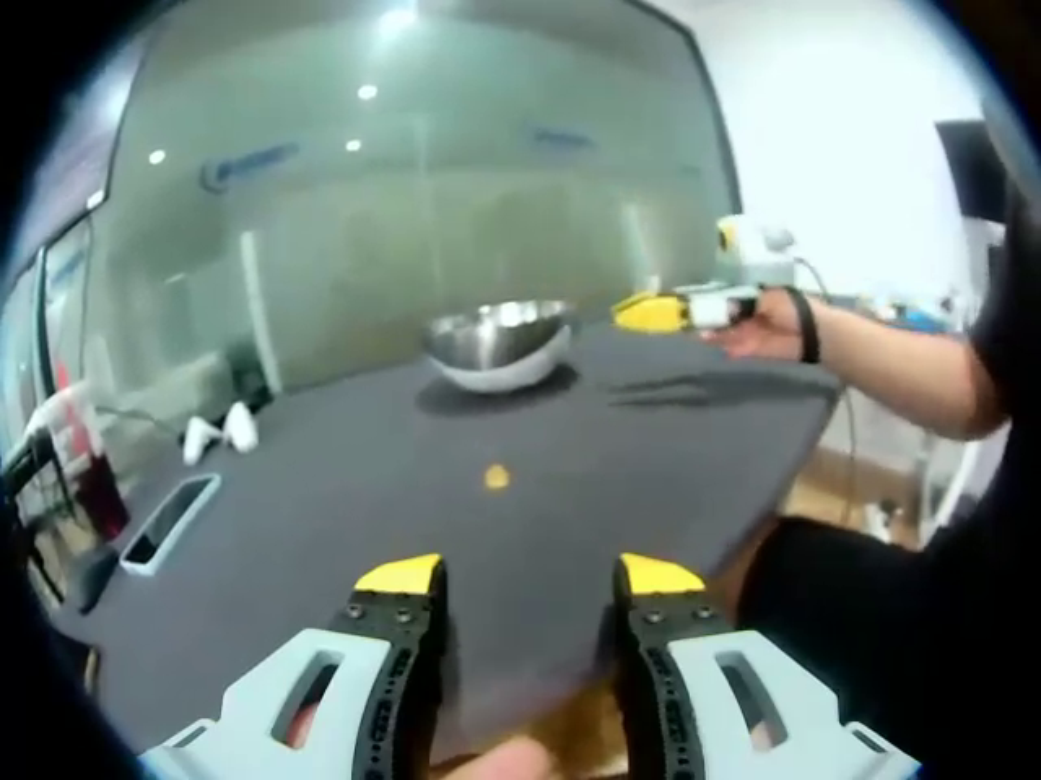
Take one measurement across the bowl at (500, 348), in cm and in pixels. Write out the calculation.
Physical size ≈ 15.3 cm
Opposite edges: (425, 346), (568, 346)
Size in the image = 568 - 425 = 143 px
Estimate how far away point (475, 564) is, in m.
0.163
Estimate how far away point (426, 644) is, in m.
0.064
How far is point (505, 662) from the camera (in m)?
0.107
